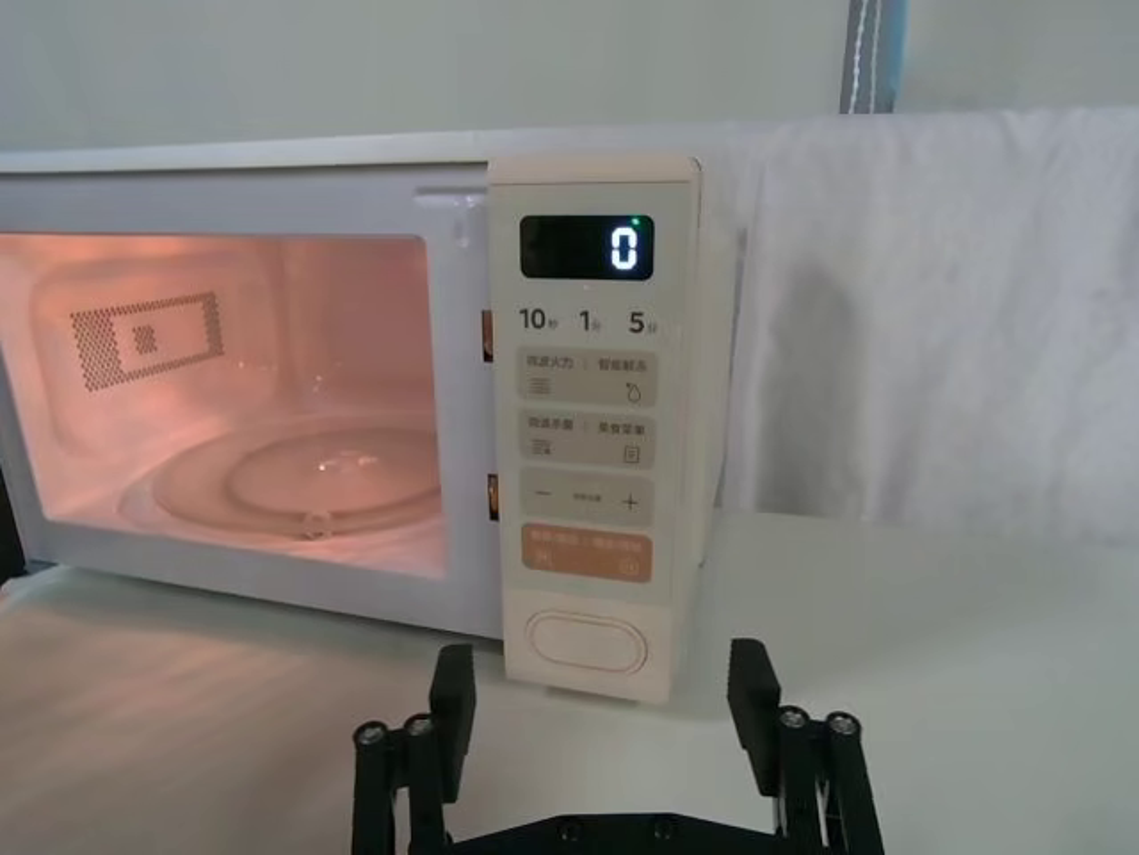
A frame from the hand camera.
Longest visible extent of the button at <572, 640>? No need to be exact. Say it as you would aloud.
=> two inches
